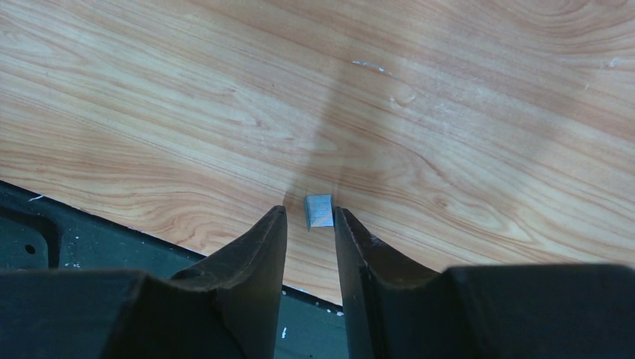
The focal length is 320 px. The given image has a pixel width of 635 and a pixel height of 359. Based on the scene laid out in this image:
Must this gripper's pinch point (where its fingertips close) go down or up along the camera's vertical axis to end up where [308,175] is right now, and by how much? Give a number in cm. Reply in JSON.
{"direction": "up", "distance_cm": 1.9}

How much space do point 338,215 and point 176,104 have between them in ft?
0.288

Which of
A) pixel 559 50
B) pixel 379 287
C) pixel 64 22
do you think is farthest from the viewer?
pixel 64 22

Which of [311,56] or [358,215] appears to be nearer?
[311,56]

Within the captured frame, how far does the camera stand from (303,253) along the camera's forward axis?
0.533 ft

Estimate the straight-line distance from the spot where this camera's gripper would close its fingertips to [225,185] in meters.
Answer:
0.040

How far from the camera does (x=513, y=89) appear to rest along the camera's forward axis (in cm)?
12.0

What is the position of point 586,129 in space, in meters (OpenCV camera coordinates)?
(0.104, -0.018, 0.121)

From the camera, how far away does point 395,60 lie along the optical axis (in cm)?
12.3

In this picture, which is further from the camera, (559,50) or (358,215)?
(358,215)

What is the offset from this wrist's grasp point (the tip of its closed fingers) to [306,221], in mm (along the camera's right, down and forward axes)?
(2, 3, 6)

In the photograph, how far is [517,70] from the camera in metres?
0.118

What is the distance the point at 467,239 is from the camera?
0.478ft

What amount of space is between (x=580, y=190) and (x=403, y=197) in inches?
2.78

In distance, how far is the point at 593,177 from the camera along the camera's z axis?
127mm

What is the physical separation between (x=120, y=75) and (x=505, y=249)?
0.626 ft

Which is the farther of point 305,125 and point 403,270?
point 305,125

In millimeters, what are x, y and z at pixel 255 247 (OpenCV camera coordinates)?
(-17, 21, 95)

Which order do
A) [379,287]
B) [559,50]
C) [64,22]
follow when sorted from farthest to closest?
1. [64,22]
2. [559,50]
3. [379,287]

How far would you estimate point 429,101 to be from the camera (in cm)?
12.7

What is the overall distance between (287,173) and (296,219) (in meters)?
0.024

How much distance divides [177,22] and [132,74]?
3.3cm

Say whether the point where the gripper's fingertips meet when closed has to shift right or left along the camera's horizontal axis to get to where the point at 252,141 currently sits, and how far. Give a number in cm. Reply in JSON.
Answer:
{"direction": "left", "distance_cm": 2.2}

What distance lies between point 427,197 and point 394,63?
0.193 feet

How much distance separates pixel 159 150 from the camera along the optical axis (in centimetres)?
15.4

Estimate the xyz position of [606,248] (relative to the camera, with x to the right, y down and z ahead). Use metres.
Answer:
(0.126, 0.031, 0.137)

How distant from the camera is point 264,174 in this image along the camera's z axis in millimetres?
150
